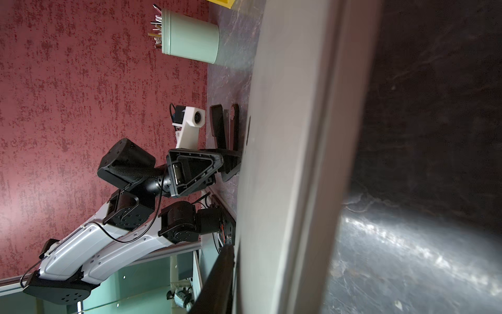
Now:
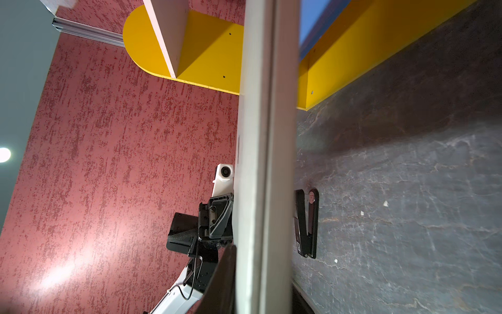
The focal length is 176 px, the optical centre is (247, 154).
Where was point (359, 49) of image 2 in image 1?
out of view
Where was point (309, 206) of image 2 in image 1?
[230, 123]
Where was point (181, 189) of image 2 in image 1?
[91, 125]
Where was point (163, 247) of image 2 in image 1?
[83, 193]
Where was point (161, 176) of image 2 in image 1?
[55, 109]
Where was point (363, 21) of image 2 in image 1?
out of view
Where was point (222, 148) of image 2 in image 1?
[140, 71]
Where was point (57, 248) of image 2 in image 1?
out of view
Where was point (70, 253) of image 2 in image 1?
out of view
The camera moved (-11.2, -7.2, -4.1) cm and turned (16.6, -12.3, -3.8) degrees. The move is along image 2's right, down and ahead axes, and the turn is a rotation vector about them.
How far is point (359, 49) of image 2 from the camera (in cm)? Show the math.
In image 1: out of view, so can't triangulate
Depth ~ 36.6 cm
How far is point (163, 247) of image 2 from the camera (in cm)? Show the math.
In image 1: (83, 193)
Lens distortion: small, but non-square pixels can throw off triangulation
Depth ~ 71.1 cm
